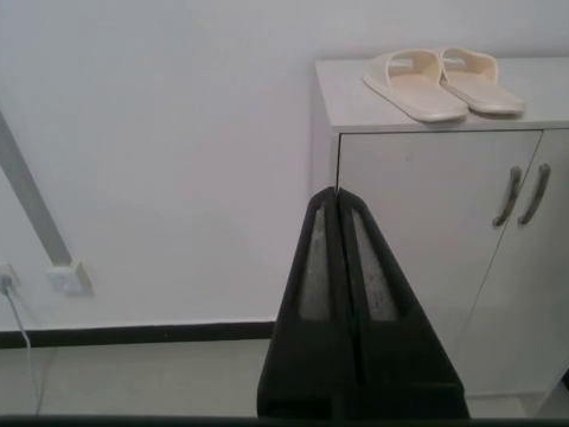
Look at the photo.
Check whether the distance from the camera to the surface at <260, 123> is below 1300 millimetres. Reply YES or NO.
YES
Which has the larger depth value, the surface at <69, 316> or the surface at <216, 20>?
the surface at <69, 316>
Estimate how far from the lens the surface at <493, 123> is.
391 millimetres
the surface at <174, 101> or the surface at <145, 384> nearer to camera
the surface at <174, 101>
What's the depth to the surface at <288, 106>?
630 millimetres
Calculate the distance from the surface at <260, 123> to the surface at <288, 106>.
56 millimetres
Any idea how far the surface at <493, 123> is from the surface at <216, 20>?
404 millimetres
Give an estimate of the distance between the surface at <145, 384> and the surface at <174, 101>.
634 millimetres
